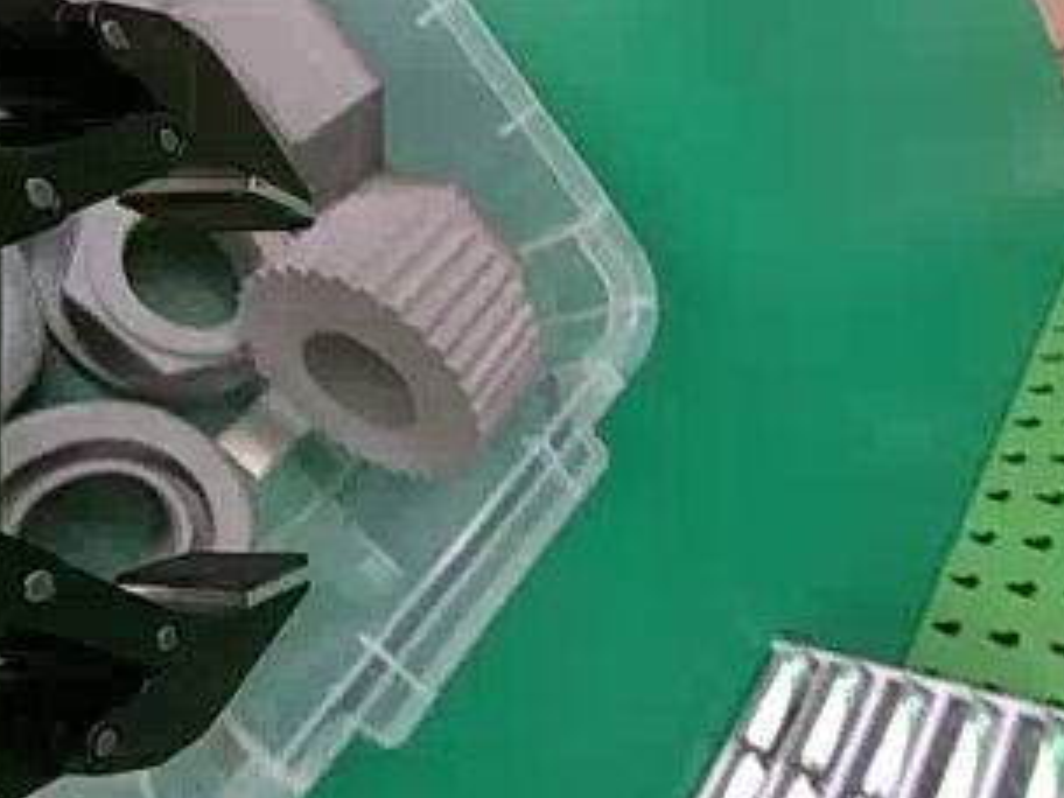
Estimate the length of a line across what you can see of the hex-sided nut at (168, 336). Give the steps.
Actual size ~ 8.0 cm
Edge pixels: (73, 238), (221, 391)
Size in the image = sqrt((221 - 73)**2 + (391 - 238)**2) = 213 px
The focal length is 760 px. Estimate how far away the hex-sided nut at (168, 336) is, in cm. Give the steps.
Distance from the camera = focal length * actual size / size in the image = 760 * 8.0 / 213 = 28.5 cm
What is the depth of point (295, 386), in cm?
30.4
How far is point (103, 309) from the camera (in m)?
0.277
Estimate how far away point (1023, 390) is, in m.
0.823
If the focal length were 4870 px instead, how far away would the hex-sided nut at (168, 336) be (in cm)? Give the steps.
Distance from the camera = focal length * actual size / size in the image = 4870 * 8.0 / 213 = 182.9 cm
